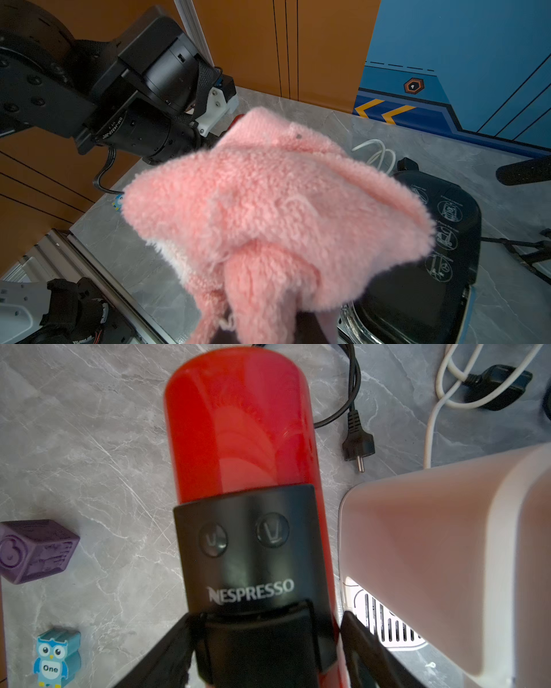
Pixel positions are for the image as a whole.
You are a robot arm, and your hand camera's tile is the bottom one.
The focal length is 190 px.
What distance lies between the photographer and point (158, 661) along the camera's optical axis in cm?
6.4

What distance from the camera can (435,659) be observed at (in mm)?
268

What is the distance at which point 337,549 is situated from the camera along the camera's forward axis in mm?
274

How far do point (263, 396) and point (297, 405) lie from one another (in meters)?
0.016

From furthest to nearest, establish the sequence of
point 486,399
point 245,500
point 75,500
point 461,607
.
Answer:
point 75,500
point 486,399
point 461,607
point 245,500

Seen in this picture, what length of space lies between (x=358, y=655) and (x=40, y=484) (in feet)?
1.471

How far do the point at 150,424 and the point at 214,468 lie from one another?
0.898 feet

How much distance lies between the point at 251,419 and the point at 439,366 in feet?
1.099

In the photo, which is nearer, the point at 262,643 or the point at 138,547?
the point at 262,643

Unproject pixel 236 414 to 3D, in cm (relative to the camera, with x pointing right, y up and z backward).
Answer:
(-1.3, 3.7, -7.7)

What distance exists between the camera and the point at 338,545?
271 millimetres

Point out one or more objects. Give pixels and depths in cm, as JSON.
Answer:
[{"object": "red machine", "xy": [238, 418], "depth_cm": 7.7}]

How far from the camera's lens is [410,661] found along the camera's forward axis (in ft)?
0.884

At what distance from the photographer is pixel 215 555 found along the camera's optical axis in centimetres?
7.3

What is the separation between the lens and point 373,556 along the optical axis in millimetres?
189

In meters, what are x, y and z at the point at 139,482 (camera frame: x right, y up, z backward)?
(-0.191, 0.043, -0.284)

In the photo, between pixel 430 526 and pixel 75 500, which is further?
pixel 75 500

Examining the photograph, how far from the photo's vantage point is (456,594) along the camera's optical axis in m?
0.105
